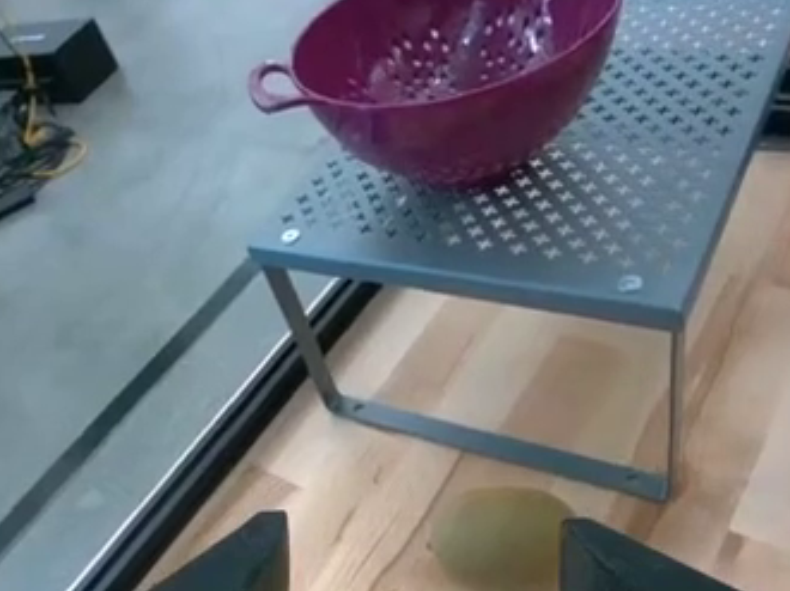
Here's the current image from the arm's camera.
jaw tip to the colander distance (centimeters): 33.4
